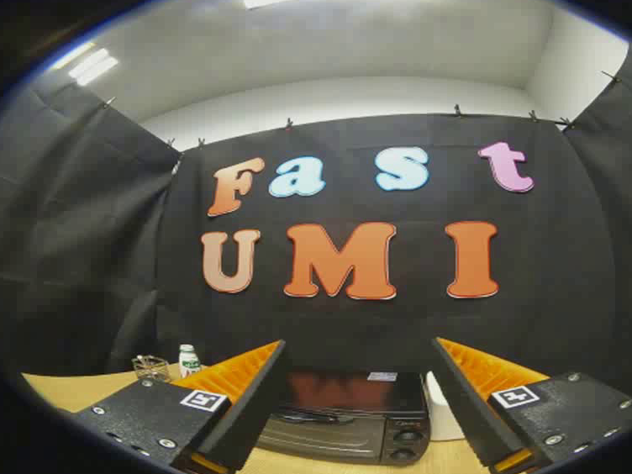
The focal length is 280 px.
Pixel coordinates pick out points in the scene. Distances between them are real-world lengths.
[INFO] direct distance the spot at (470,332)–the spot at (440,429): 0.423 m
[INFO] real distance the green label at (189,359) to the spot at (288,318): 0.365 m
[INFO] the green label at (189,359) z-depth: 0.671 m
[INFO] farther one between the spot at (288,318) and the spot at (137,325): The spot at (137,325)
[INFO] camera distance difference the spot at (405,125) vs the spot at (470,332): 0.284 m
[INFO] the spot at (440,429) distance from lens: 0.328 m
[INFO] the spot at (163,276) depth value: 1.113 m
